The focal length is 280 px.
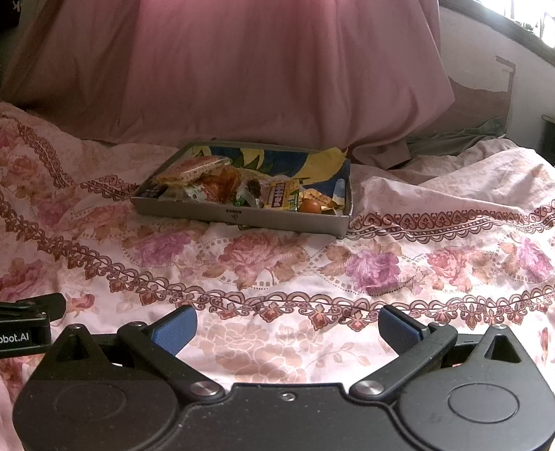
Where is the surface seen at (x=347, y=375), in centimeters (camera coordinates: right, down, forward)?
(6.5, 13.9, 22.9)

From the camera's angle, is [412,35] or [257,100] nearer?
[412,35]

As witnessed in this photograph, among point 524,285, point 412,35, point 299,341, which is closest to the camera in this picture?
point 299,341

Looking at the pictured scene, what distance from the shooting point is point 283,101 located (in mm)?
668

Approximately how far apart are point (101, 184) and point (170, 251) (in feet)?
0.824

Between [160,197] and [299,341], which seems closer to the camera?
[299,341]

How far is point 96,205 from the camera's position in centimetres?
44.8

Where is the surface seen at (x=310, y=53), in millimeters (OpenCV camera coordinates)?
(73, -400, 562)

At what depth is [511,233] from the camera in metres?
0.347

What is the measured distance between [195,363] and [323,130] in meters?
0.578

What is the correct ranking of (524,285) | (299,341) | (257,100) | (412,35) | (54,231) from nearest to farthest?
(299,341) → (524,285) → (54,231) → (412,35) → (257,100)

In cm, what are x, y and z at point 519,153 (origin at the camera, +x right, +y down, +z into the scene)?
(56.1, -18.1, 45.8)

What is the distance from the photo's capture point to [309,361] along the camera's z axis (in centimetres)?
24.8

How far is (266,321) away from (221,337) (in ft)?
0.157

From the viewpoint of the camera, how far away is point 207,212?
0.414m

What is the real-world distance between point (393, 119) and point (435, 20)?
31.6 cm

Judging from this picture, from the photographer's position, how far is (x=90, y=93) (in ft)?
2.388

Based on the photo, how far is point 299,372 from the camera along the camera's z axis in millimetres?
236

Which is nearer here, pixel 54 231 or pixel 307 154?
pixel 54 231

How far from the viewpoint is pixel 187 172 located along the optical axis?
399mm

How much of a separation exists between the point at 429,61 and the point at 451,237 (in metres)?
0.425

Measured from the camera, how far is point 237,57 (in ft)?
2.148

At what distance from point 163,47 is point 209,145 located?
34.4 cm
